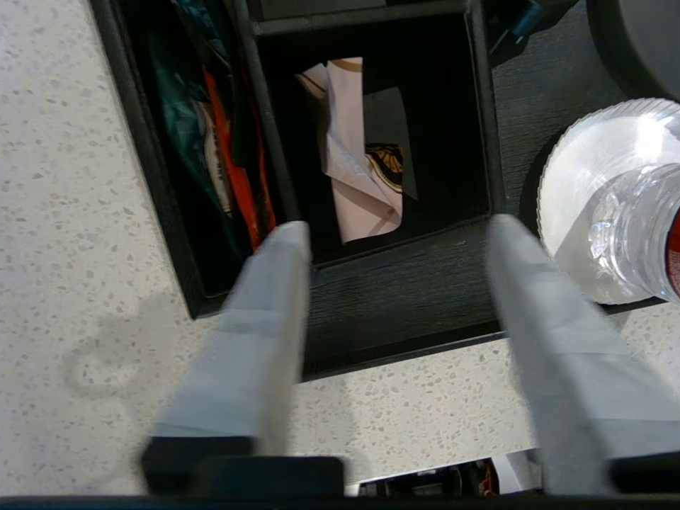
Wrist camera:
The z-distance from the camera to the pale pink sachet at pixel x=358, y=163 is 15.9 centimetres.
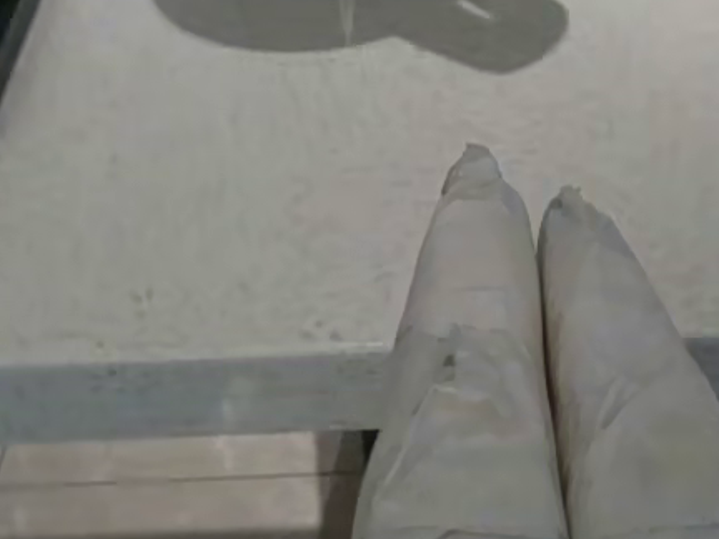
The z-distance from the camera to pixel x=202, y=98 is 40.6 centimetres.
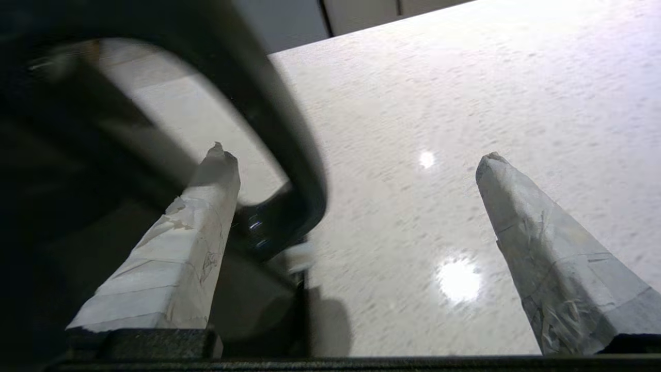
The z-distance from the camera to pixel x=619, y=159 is 22.9 centimetres.
